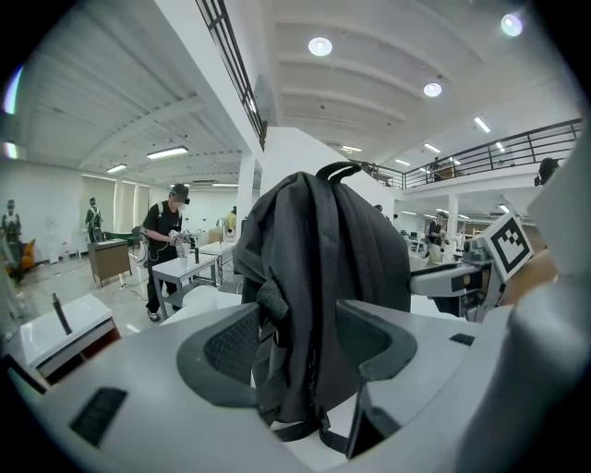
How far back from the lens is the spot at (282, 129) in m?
3.37m
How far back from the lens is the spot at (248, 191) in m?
2.62m
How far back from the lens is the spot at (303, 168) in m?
3.48m
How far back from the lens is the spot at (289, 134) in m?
3.39m
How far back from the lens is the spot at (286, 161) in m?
3.44m
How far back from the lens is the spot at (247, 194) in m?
2.59m
